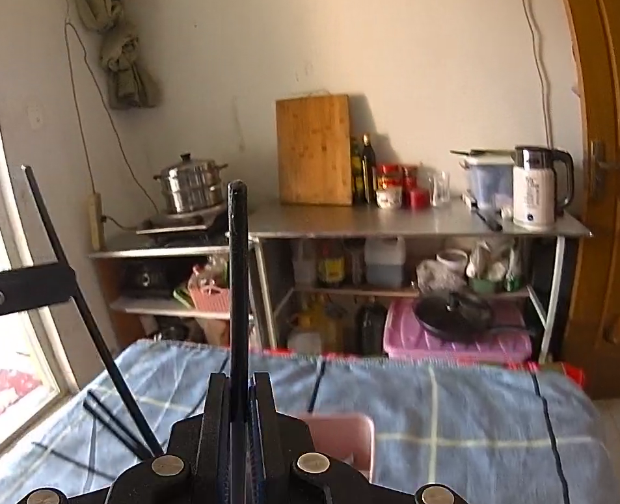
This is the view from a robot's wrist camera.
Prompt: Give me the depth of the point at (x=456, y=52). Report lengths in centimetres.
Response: 136.2 cm

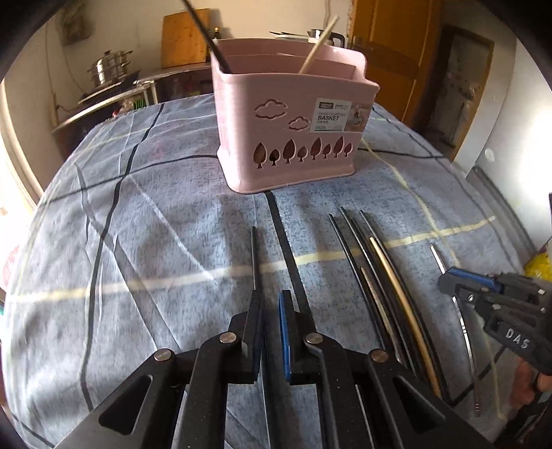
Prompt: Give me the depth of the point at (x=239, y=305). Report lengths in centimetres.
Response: 13.0 cm

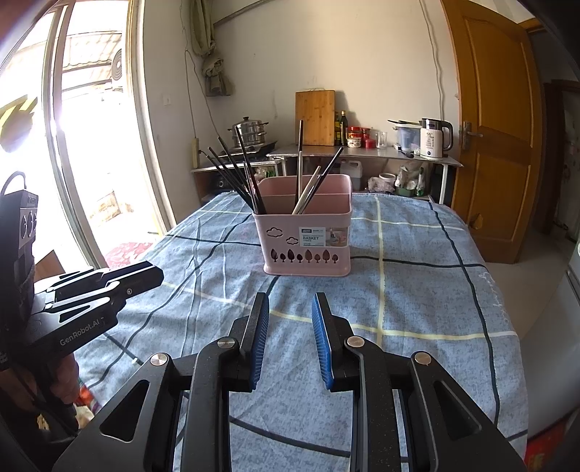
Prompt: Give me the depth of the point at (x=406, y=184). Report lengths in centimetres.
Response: 141.5 cm

